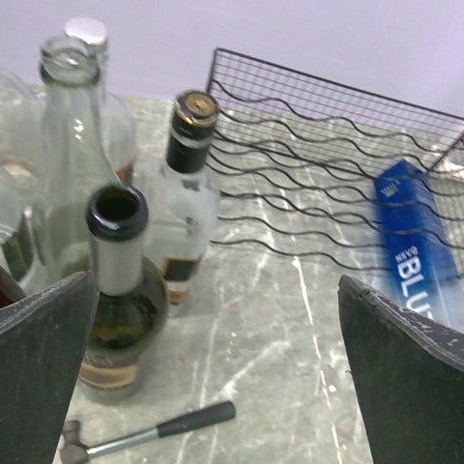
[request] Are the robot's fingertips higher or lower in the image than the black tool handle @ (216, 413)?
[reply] higher
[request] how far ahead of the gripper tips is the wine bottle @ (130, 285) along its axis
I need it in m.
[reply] 0.044 metres
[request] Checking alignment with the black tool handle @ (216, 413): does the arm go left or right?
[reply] left
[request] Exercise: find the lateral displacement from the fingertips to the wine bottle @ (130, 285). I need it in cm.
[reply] left: 5.2 centimetres
